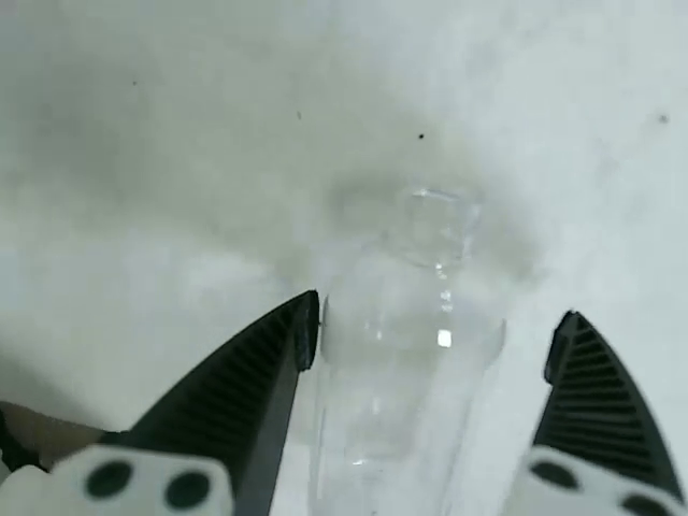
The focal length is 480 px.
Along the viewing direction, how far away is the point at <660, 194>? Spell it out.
twelve centimetres
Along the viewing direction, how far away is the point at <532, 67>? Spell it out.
eleven centimetres
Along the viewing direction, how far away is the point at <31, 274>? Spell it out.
fourteen centimetres
